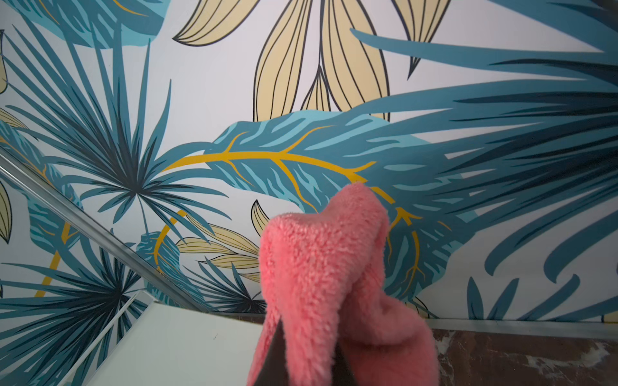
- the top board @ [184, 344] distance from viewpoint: 21.4 cm
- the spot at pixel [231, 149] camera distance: 34.0 cm
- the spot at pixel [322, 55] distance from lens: 23.1 cm
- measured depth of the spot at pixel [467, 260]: 32.6 cm
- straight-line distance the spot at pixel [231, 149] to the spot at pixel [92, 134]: 30.5 cm
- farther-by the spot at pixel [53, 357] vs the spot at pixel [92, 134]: 11.5 cm
